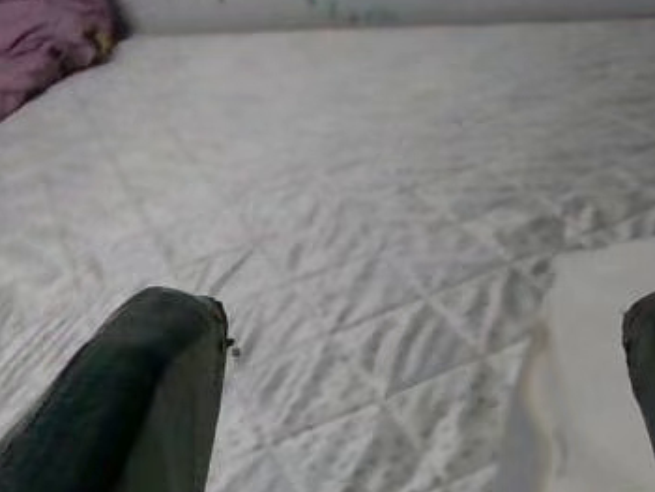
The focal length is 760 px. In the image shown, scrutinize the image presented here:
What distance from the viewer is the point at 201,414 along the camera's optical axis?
0.093m

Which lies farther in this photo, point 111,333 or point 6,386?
point 6,386

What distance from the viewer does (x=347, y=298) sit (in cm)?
71.6

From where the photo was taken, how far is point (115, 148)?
110.9cm

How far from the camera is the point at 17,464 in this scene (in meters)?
0.062

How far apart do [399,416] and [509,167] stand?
15.08 inches

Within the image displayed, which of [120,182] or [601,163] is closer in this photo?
[601,163]

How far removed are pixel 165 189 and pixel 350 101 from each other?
29.5 cm

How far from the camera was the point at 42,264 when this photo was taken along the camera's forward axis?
87.3 centimetres

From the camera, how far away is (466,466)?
1.748 feet

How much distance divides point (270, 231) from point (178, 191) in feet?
0.578

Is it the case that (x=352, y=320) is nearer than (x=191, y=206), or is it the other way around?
(x=352, y=320)

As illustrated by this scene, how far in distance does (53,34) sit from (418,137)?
2.625ft

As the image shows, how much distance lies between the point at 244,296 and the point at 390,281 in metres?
0.143

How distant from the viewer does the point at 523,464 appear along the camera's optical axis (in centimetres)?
39.0

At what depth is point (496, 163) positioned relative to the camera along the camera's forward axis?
2.856 ft

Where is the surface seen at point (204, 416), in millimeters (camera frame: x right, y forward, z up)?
(-15, 96, -21)

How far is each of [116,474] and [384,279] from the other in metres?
0.668

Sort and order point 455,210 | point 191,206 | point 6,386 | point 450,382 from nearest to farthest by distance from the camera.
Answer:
point 450,382 → point 6,386 → point 455,210 → point 191,206

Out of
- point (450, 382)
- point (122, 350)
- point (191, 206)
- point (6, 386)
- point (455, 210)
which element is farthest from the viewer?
point (191, 206)

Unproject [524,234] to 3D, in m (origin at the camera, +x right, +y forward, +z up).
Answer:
(0.195, 0.746, 0.010)

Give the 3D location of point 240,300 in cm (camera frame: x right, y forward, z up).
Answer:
(-8.3, 74.4, -5.3)

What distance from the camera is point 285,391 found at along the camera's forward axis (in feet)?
2.053
